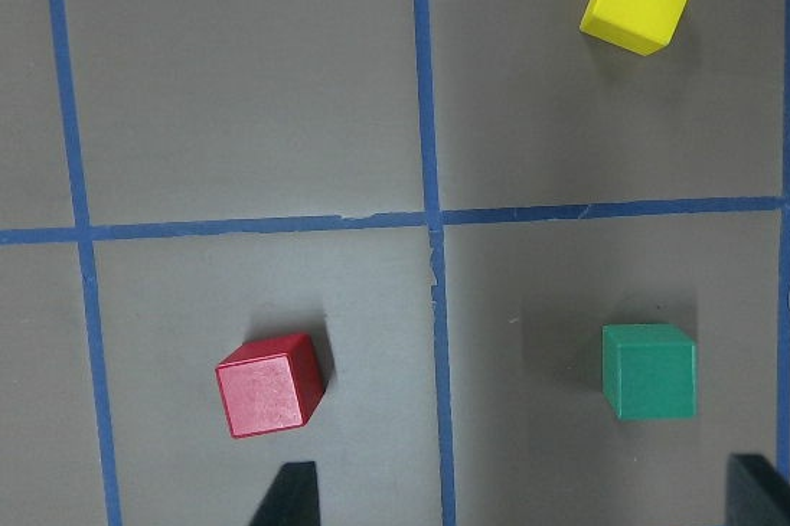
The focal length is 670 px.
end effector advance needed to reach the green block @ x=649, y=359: 26.1 centimetres
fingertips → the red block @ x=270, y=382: 29.4 centimetres
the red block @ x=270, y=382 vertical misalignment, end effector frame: 6.4 centimetres down
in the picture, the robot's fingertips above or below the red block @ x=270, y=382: below
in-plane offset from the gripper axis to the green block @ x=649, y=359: 10.5 centimetres right, 5.1 centimetres down
